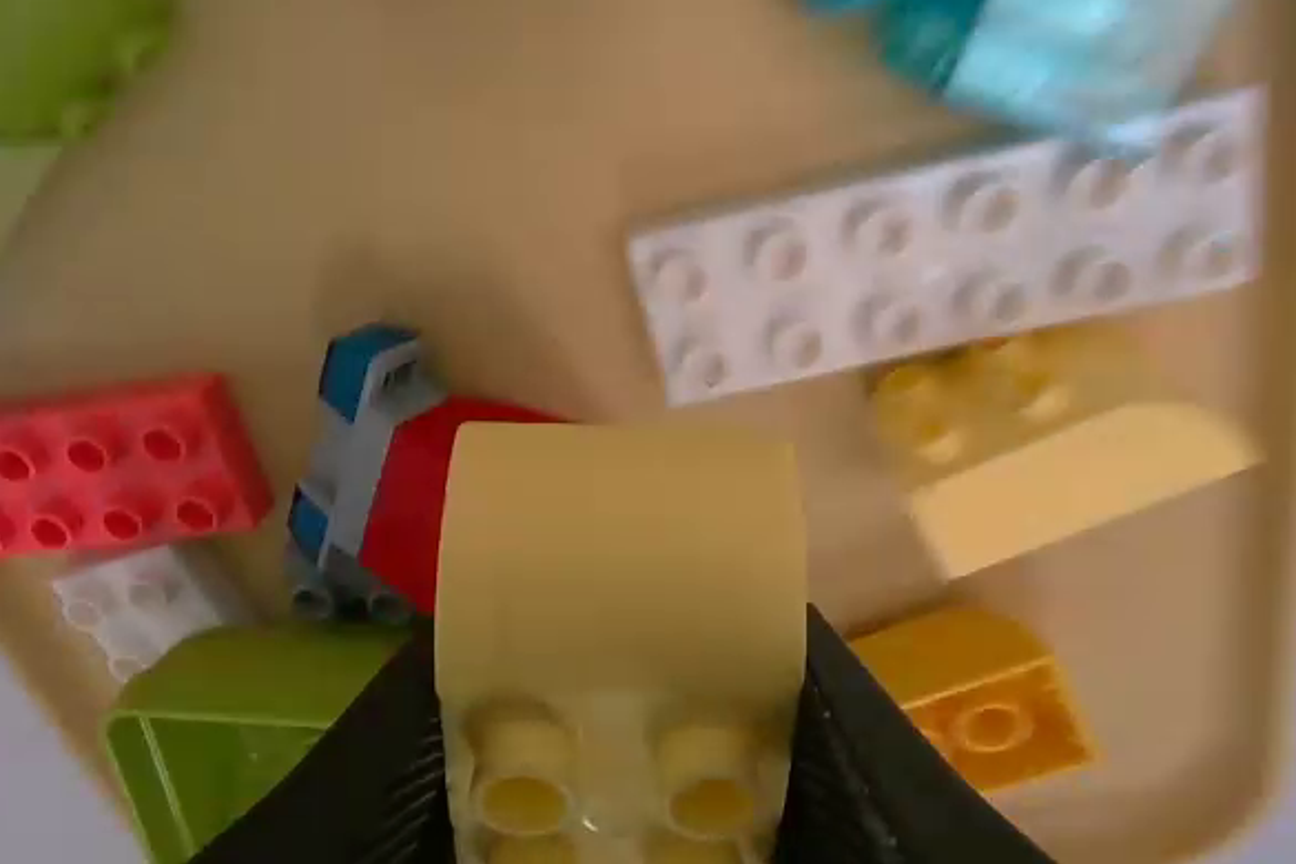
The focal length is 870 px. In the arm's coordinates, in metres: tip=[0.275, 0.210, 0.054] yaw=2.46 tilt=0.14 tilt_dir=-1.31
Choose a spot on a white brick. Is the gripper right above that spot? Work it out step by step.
White brick: pixel (949, 251)
Spot straight below the gripper: (617, 658)
Error right in the picture ≈ 0.048 m
Error up in the picture ≈ 0.028 m
Picture right, in the arm's axes = (cos(yaw), sin(yaw)) = (cos(2.46), sin(2.46)) = (-0.777, 0.630)
Picture up, in the arm's axes = (-sin(yaw), cos(yaw)) = (-0.630, -0.777)
Move = error right × picture right + error up × picture up = 0.048 × (-0.777, 0.630) + 0.028 × (-0.630, -0.777) = (-0.055, 0.008) m
New position = tip + move = (0.275, 0.210) + (-0.055, 0.008) = (0.220, 0.218) m
Distance to move = √((-0.055)² + 0.008²) = 0.056 m
Lined up (within 0.02 m)? 0.056 ≥ 0.02, so no
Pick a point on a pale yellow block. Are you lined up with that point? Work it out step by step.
Pale yellow block: pixel (619, 572)
Spot straight below the gripper: (617, 658)
Error right in the picture ≈ 0.001 m
Error up in the picture ≈ 0.020 m
Picture right, in the arm's axes = (cos(yaw), sin(yaw)) = (cos(2.46), sin(2.46)) = (-0.777, 0.630)
Picture up, in the arm's axes = (-sin(yaw), cos(yaw)) = (-0.630, -0.777)
Move = error right × picture right + error up × picture up = 0.001 × (-0.777, 0.630) + 0.020 × (-0.630, -0.777) = (-0.013, -0.015) m
New position = tip + move = (0.275, 0.210) + (-0.013, -0.015) = (0.262, 0.195) m
Distance to move = √((-0.013)² + (-0.015)²) = 0.01985 m
Lined up (within 0.02 m)? 0.01985 < 0.02, so yes
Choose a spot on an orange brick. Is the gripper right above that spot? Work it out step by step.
Orange brick: pixel (984, 696)
Spot straight below the gripper: (617, 658)
Error right in the picture ≈ 0.066 m
Error up in the picture ≈ -0.064 m
Picture right, in the arm's axes = (cos(yaw), sin(yaw)) = (cos(2.46), sin(2.46)) = (-0.777, 0.630)
Picture up, in the arm's axes = (-sin(yaw), cos(yaw)) = (-0.630, -0.777)
Move = error right × picture right + error up × picture up = 0.066 × (-0.777, 0.630) + (-0.064) × (-0.630, -0.777) = (-0.011, 0.091) m
New position = tip + move = (0.275, 0.210) + (-0.011, 0.091) = (0.264, 0.301) m
Distance to move = √((-0.011)² + 0.091²) = 0.092 m
Lined up (within 0.02 m)? 0.092 ≥ 0.02, so no
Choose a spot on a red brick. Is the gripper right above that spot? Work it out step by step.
Red brick: pixel (94, 468)
Spot straight below the gripper: (617, 658)
Error right in the picture ≈ -0.113 m
Error up in the picture ≈ -0.018 m, after correcting for the viewing angle (in raw pixels, the point is above the landing spot)
Picture right, in the arm's axes = (cos(yaw), sin(yaw)) = (cos(2.46), sin(2.46)) = (-0.777, 0.630)
Picture up, in the arm's axes = (-sin(yaw), cos(yaw)) = (-0.630, -0.777)
Move = error right × picture right + error up × picture up = -0.113 × (-0.777, 0.630) + (-0.018) × (-0.630, -0.777) = (0.099, -0.057) m
New position = tip + move = (0.275, 0.210) + (0.099, -0.057) = (0.374, 0.153) m
Distance to move = √(0.099² + (-0.057)²) = 0.114 m
Lined up (within 0.02 m)? 0.114 ≥ 0.02, so no
